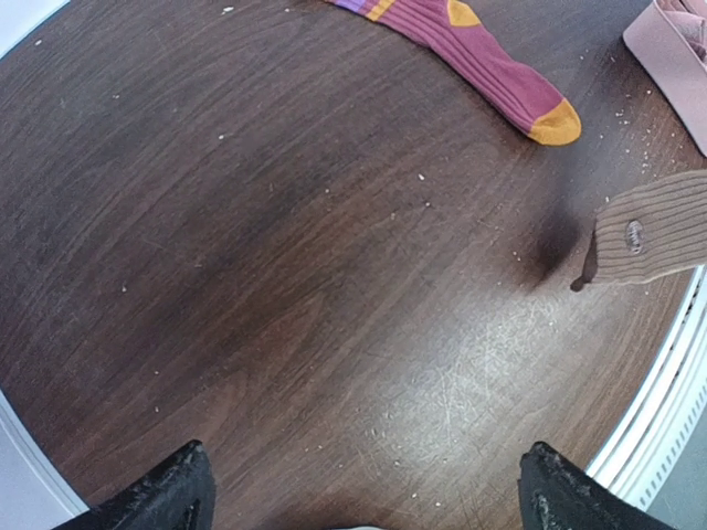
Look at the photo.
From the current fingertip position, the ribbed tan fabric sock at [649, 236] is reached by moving 6.9 in to the right, 1.3 in up and 4.6 in forward.
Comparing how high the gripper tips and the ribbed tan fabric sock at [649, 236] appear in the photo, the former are lower.
